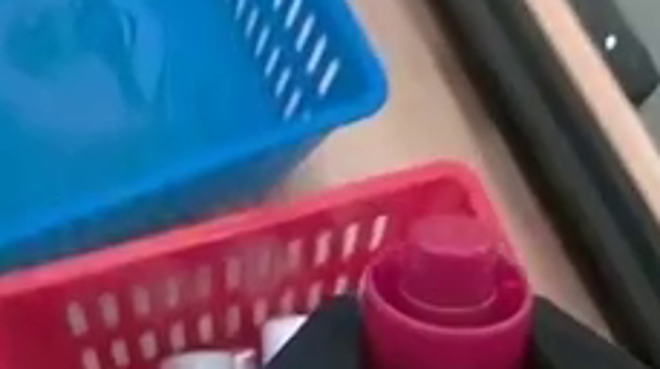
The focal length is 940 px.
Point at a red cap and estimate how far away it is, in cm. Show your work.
Pixel: (448, 301)
Opposite edges: (370, 363), (520, 363)
Size in the image = 520 − 370 = 150 px
True size ≈ 1.5 cm
Depth = focal length × true size ÷ size in the image = 940 × 1.5 ÷ 150 = 9.4 cm
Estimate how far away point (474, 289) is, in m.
0.091
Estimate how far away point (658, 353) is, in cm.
24.6
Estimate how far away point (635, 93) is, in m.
0.745
